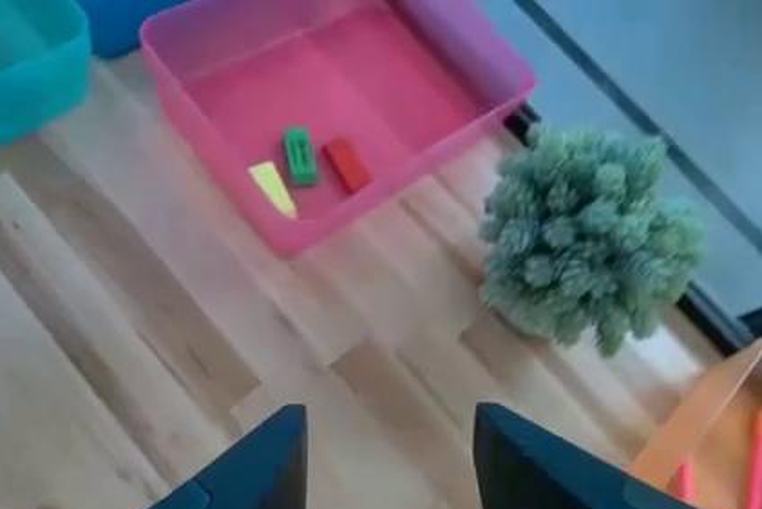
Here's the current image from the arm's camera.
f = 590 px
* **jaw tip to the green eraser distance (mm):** 394
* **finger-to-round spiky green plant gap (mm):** 296
